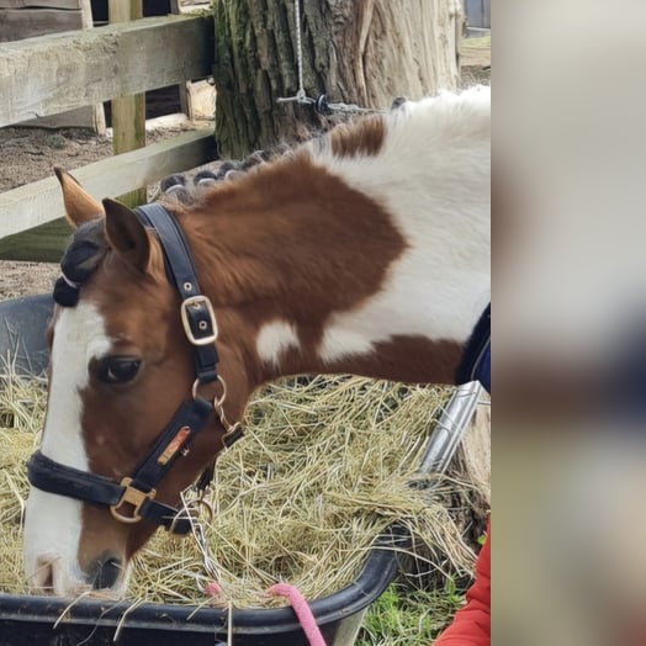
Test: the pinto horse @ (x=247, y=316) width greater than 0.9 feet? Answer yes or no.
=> Yes.
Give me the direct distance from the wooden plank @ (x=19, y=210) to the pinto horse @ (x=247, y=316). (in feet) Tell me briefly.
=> 2.8 feet
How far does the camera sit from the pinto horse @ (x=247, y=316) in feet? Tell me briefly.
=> 8.6 feet or so.
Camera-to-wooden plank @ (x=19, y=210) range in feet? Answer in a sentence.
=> That's 11.0 feet.
